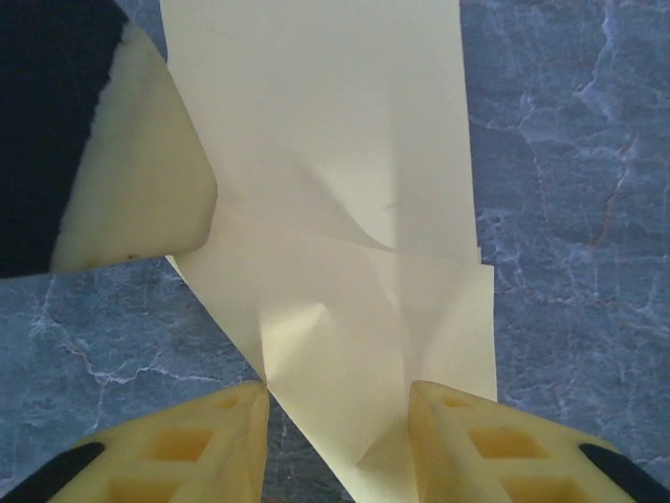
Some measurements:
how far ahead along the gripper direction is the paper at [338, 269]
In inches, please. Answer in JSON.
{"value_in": 1.3}
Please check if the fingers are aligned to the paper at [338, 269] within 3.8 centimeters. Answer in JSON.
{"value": true}
